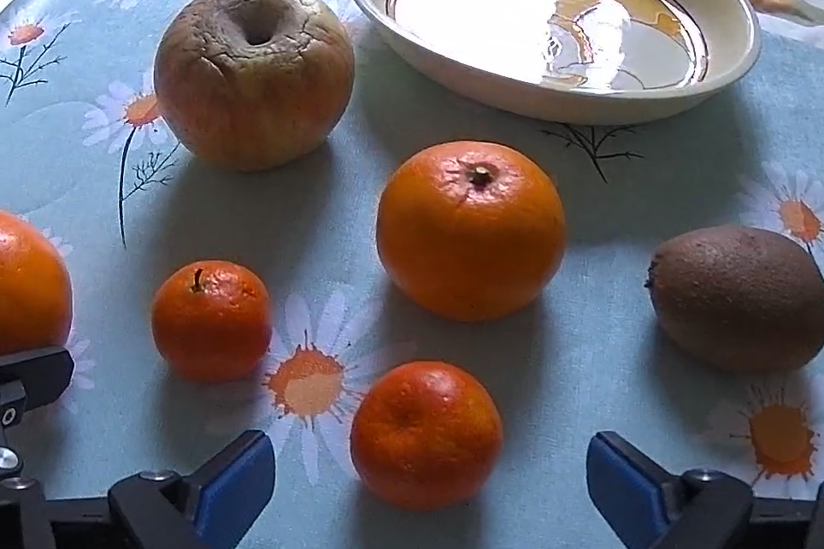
> If the arm swaps the places of the kiwi and the wrinkled apple, which way does the kiwi travel in the image, left or right?
left
> To stop the wrinkled apple from being pushed sideways into the kiwi, which side of the wrinkled apple should a stopper go on, left or right, as the camera sees it?
right
